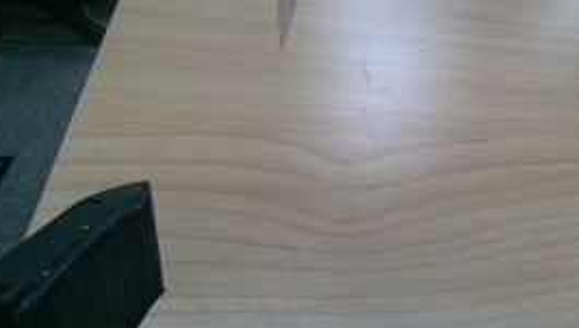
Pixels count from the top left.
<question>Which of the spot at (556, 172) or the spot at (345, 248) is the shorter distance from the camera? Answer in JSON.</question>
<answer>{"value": "spot at (345, 248)"}</answer>
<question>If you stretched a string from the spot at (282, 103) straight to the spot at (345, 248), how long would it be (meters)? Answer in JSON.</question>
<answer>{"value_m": 0.068}</answer>
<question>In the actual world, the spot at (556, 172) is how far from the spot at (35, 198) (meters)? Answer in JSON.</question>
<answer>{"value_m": 1.018}</answer>
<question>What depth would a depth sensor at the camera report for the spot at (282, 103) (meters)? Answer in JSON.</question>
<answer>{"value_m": 0.181}</answer>
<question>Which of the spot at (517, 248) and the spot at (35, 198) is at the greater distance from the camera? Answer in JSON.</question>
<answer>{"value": "spot at (35, 198)"}</answer>
